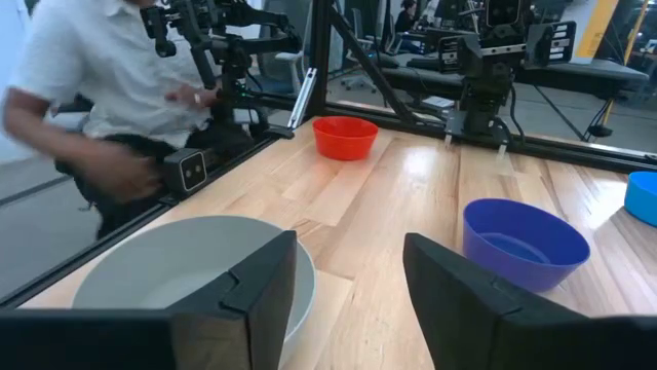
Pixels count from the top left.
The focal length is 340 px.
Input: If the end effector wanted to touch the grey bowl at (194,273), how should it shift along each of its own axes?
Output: left 137 millimeters, down 135 millimeters, forward 174 millimeters
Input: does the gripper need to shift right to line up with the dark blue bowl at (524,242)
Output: yes
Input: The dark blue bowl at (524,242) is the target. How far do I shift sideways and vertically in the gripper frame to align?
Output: right 222 millimeters, down 142 millimeters
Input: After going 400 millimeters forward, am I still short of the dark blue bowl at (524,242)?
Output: no
